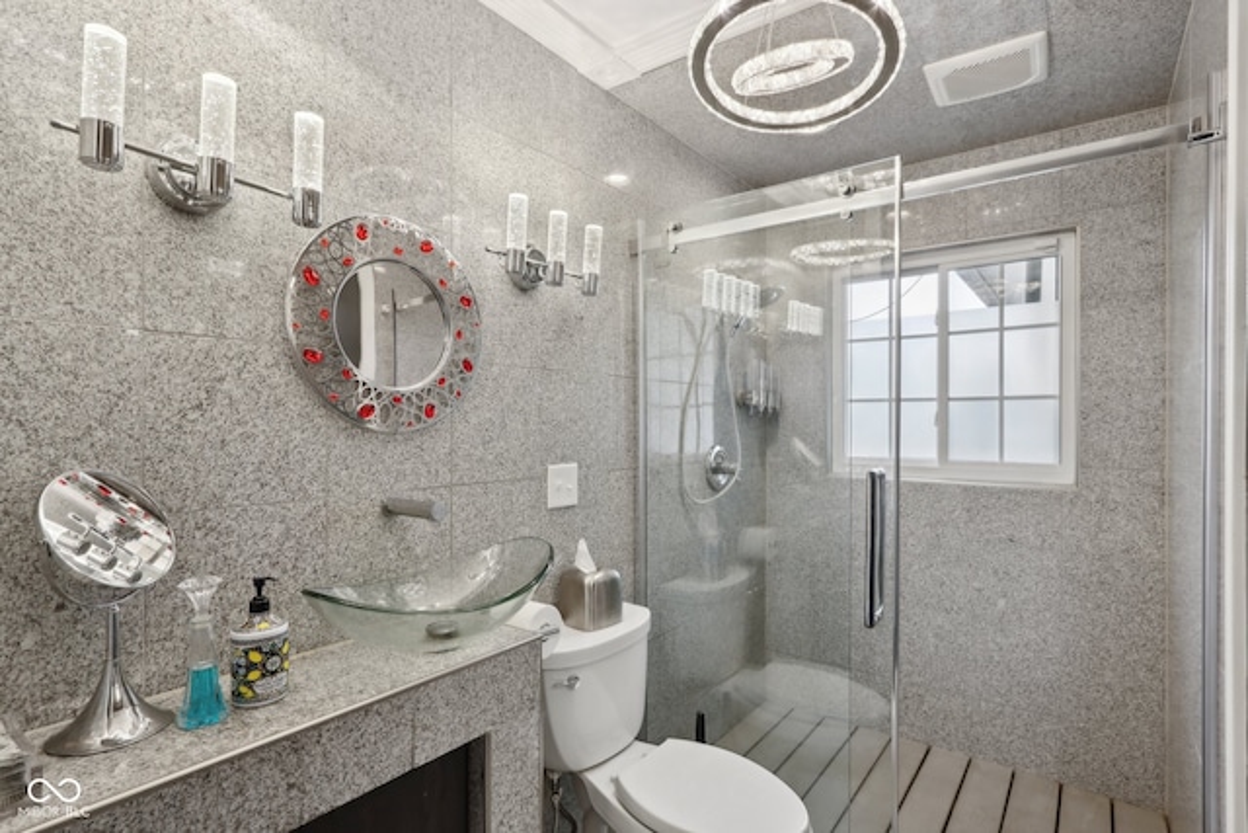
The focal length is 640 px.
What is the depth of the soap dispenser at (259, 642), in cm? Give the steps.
Edges: (260, 576), (259, 707)
True span ≈ 21.6 cm
Span in the image = √((260 - 259)² + (707 - 576)²) = 131 px
Depth = focal length × true span / span in the image = 640 × 21.6 / 131 = 105.5 cm
